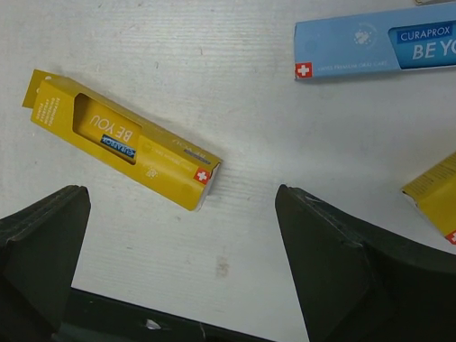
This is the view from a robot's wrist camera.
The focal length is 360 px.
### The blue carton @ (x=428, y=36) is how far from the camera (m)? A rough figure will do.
0.21 m.

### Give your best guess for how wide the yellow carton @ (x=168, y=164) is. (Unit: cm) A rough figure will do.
5 cm.

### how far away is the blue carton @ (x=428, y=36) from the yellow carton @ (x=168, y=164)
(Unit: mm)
188 mm.

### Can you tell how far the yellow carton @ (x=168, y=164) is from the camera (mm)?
267 mm.

